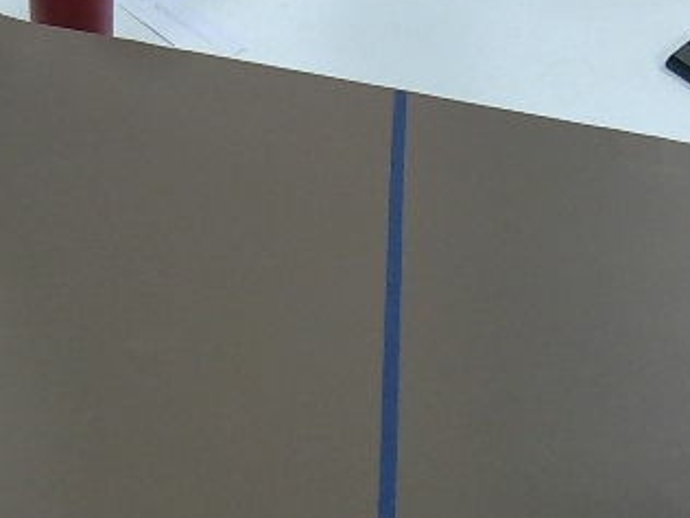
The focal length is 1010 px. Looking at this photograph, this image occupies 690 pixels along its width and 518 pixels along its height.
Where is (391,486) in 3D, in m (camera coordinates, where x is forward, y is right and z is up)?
(0.559, 0.026, -0.127)

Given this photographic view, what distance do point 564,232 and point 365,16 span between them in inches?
15.08

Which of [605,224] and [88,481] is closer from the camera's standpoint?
[88,481]

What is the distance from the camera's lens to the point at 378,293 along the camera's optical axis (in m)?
0.64

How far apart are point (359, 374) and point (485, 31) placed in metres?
0.52

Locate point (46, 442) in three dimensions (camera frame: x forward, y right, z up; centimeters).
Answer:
(53.8, -15.9, -9.8)

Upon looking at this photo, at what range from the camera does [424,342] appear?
0.62 m

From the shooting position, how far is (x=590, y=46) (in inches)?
40.59

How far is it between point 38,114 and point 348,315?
0.25 m

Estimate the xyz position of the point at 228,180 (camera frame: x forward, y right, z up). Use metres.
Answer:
(0.678, -0.077, 0.052)

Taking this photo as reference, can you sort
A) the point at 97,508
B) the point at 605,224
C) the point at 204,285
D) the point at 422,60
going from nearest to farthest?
the point at 97,508 < the point at 204,285 < the point at 605,224 < the point at 422,60

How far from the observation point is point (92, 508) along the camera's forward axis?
1.707 feet

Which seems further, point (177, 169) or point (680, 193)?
point (680, 193)

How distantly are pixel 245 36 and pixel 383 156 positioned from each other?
0.28 meters

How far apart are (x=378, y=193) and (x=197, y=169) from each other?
0.12m

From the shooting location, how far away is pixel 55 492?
52.2cm

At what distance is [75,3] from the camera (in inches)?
30.37

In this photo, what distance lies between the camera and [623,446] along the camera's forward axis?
603 millimetres

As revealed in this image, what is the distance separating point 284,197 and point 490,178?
15.2 centimetres

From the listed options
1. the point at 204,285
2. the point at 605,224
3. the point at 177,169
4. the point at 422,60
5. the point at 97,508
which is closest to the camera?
the point at 97,508

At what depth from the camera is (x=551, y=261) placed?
27.03 inches

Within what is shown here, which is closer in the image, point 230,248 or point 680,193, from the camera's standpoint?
point 230,248

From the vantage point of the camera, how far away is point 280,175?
689 mm
